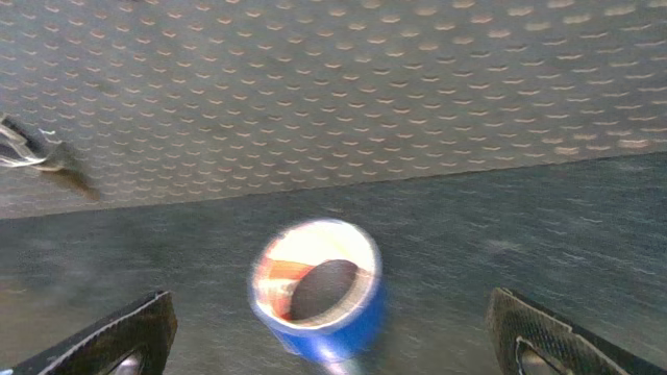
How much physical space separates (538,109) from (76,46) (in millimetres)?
404

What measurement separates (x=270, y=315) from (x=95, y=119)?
0.942ft

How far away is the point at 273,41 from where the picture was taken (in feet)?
0.90

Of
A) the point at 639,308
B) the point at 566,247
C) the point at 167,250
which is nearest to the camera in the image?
the point at 639,308

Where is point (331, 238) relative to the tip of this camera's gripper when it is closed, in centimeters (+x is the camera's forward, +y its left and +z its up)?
(17.7, 0.0, -0.8)

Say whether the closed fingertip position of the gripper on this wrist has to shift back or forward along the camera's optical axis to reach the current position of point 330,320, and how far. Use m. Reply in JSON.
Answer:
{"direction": "forward", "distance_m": 0.112}

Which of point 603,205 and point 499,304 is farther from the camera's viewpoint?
point 603,205

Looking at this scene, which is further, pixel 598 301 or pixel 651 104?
pixel 651 104

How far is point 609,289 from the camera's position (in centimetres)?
22.8

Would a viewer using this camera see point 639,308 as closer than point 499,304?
No

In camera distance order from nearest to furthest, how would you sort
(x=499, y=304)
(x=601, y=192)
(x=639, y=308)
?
(x=499, y=304), (x=639, y=308), (x=601, y=192)

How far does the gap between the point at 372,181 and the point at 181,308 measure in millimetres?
219

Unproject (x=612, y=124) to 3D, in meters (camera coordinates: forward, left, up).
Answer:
(0.282, -0.234, 0.055)

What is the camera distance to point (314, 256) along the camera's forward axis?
0.964ft

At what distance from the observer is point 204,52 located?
289 mm

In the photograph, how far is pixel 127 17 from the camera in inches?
10.96

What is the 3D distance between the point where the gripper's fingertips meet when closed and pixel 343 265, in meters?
0.20

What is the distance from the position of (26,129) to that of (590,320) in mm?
548

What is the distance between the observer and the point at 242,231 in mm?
357

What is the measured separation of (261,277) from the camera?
249 mm

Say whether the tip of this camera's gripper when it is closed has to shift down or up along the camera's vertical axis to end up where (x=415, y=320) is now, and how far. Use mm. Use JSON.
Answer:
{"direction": "down", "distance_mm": 63}

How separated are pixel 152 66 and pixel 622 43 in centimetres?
37.4

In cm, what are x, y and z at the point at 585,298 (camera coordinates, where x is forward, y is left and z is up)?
(22.8, -17.1, -7.2)

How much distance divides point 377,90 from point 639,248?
0.741 feet

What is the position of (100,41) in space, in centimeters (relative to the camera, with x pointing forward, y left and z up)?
(29.5, 20.1, 13.1)

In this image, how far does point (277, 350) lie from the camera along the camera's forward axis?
0.26 meters

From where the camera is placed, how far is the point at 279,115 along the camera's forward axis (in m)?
0.32
